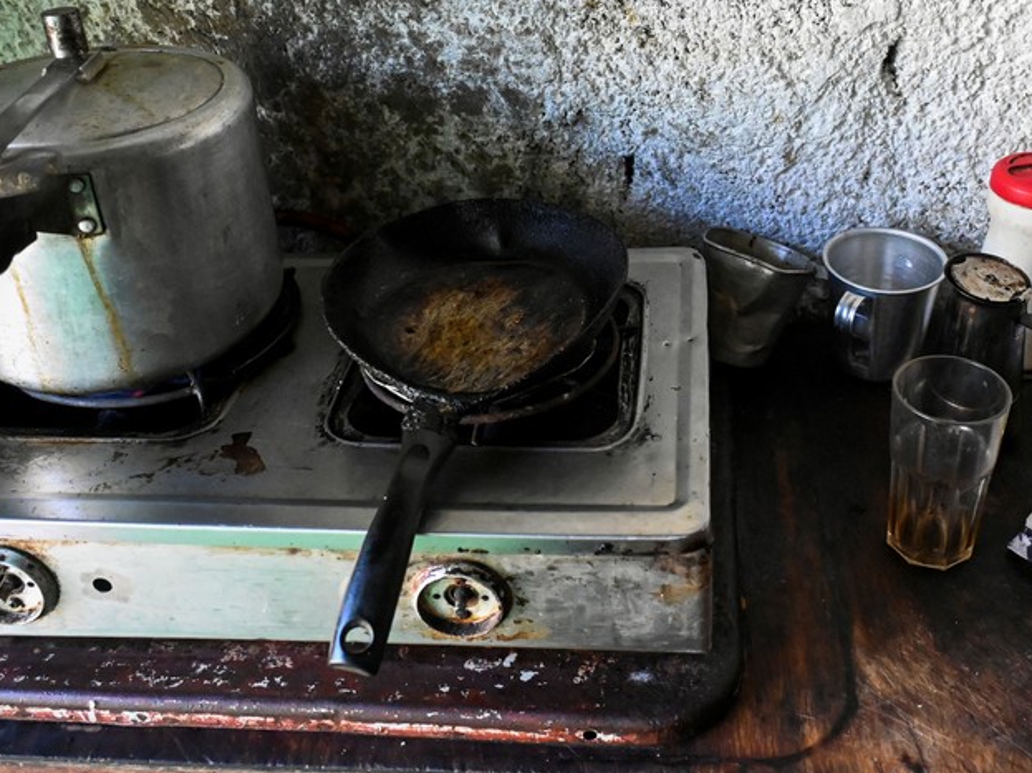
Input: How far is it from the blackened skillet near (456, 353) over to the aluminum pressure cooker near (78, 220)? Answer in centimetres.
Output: 28.8 cm.
